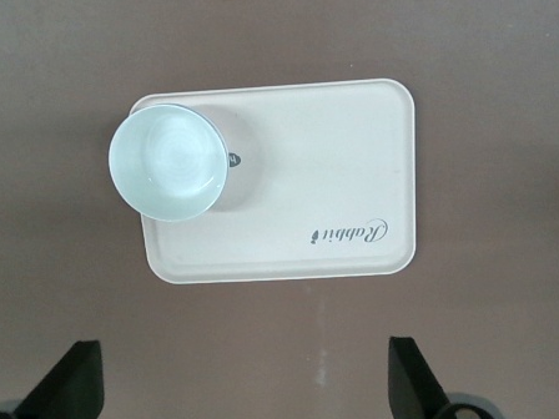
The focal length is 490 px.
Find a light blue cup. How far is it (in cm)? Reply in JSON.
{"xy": [167, 154], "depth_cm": 52.0}
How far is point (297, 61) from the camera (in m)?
0.508
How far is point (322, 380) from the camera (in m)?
0.597
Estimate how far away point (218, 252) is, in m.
0.562
